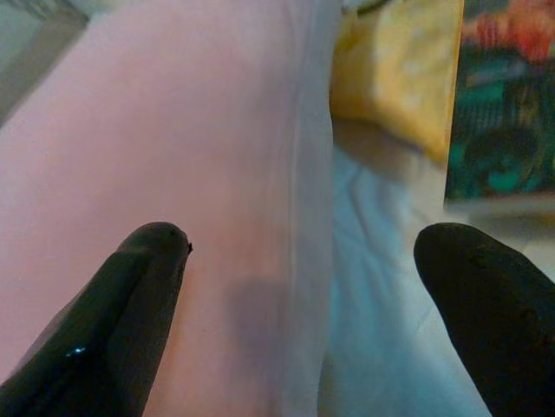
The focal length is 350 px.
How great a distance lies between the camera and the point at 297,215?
0.161 metres

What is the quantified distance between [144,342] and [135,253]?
0.019m

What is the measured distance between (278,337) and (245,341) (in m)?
0.012

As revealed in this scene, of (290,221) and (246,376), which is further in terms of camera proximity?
(290,221)

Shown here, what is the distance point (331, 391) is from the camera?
202mm

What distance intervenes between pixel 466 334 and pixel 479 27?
219 mm

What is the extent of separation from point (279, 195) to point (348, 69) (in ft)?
0.473

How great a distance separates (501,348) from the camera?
6.9cm

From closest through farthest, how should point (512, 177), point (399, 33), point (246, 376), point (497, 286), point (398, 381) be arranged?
point (497, 286) < point (246, 376) < point (512, 177) < point (398, 381) < point (399, 33)

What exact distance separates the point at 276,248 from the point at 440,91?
15.3 cm

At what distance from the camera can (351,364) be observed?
199 millimetres

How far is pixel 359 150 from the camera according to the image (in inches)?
10.22

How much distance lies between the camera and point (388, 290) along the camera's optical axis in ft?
0.657

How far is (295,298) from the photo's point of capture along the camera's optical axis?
14.0cm

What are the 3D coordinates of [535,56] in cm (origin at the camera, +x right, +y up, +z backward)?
(13.6, 7.9, -18.5)

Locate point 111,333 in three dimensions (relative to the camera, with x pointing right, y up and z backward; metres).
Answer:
(-0.027, -0.021, -0.059)

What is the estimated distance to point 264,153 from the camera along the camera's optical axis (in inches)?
6.69

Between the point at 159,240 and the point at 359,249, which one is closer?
the point at 159,240

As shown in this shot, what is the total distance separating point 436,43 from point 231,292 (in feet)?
0.710

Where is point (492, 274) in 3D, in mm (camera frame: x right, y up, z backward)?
(44, -14, -71)

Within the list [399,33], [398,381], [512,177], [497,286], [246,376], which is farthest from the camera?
[399,33]

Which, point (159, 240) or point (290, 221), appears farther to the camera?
point (290, 221)

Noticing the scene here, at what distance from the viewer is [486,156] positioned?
0.167 meters
